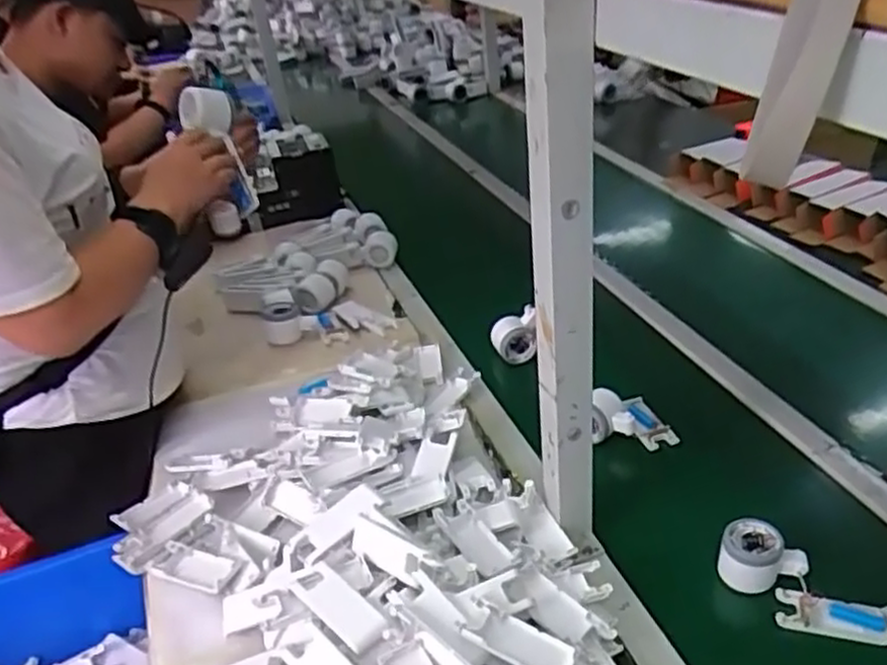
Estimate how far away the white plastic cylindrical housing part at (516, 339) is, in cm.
110.6
